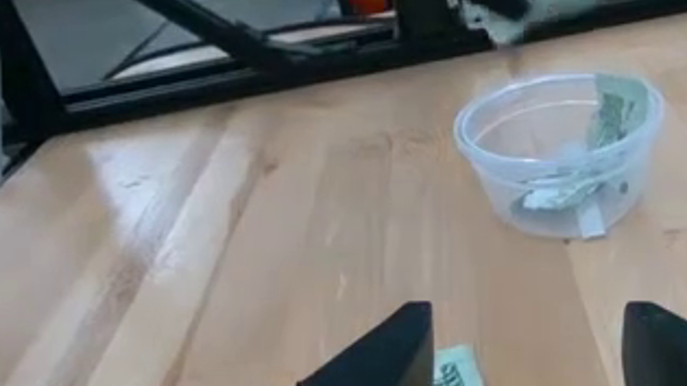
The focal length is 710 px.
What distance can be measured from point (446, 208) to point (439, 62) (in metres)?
0.242

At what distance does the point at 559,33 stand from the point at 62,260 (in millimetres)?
419

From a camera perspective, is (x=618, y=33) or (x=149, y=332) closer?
(x=149, y=332)

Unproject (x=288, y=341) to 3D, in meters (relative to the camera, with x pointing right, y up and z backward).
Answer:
(-0.024, -0.069, -0.339)

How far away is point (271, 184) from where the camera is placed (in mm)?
489

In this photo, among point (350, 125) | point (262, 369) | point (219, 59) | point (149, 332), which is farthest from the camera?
point (219, 59)

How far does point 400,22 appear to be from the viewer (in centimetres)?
62.6

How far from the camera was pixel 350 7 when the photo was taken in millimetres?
2596

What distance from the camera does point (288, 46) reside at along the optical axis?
2.113 ft

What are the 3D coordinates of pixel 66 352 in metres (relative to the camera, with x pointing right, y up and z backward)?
(-0.137, -0.081, -0.381)

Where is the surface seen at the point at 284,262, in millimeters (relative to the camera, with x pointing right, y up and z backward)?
(-31, -38, -400)

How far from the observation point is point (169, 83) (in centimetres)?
68.4

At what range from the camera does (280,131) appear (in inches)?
22.29

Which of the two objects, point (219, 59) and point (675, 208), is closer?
point (675, 208)

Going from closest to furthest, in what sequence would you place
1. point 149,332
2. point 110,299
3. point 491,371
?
1. point 491,371
2. point 149,332
3. point 110,299

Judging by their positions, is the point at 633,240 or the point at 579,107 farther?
the point at 579,107

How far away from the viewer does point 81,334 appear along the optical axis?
39.2 centimetres

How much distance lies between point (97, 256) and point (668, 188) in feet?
1.115

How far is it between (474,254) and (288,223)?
0.126m

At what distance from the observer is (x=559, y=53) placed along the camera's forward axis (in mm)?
559

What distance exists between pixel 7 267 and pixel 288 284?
0.208 m

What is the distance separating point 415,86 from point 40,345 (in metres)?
0.328

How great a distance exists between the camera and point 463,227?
38.2 centimetres
